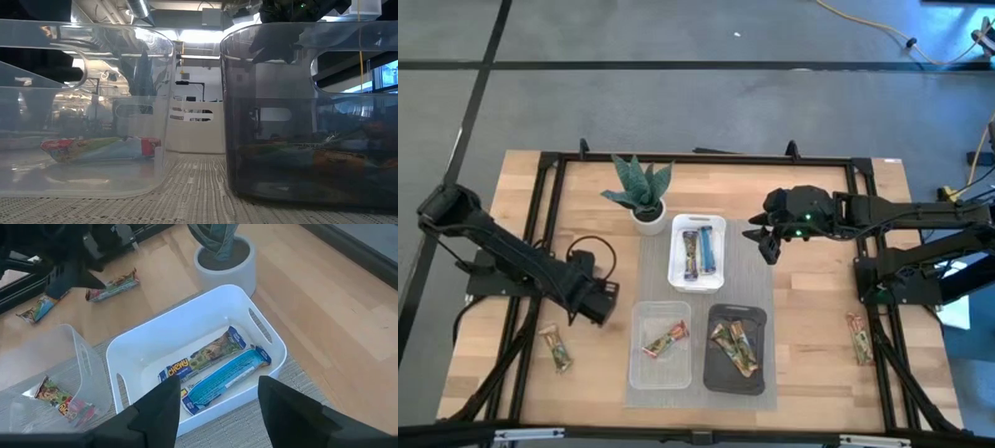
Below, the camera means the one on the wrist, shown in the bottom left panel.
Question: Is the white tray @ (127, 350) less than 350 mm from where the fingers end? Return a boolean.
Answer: True

